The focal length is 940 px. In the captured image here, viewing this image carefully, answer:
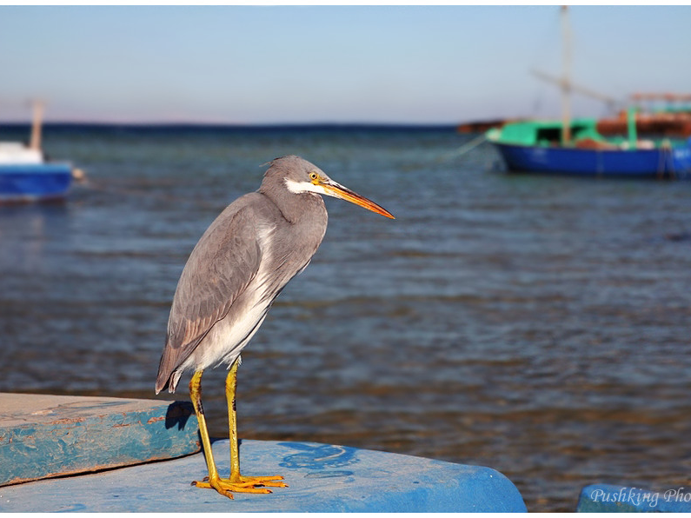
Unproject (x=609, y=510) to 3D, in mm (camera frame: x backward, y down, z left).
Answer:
(-4188, 1118, -1174)

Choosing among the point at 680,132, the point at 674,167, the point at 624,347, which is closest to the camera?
the point at 624,347

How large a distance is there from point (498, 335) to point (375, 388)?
7.77 ft

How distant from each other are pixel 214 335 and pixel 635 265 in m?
13.1

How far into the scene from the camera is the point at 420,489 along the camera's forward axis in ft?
11.8

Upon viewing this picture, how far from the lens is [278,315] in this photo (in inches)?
425

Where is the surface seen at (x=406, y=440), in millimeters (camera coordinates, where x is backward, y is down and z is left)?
(-6692, 1289, -433)

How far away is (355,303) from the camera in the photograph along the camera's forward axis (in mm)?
11619

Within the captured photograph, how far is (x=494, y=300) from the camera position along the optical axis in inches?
472

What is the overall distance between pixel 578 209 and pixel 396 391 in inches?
794

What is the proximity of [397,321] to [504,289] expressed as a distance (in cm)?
271

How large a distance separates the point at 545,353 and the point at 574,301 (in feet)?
9.98

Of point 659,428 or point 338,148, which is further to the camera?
point 338,148

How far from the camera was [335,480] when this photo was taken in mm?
3713

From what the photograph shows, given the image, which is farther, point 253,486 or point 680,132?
point 680,132

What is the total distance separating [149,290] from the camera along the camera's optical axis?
487 inches

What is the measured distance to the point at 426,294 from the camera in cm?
1235

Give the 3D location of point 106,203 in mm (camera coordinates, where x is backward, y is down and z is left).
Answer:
(-26744, -1574, 6817)

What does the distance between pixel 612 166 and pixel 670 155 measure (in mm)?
2302

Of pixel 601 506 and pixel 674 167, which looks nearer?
pixel 601 506

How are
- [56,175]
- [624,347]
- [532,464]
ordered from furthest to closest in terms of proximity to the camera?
[56,175]
[624,347]
[532,464]

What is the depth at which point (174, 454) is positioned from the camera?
3.97 m

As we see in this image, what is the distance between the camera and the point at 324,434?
6706mm
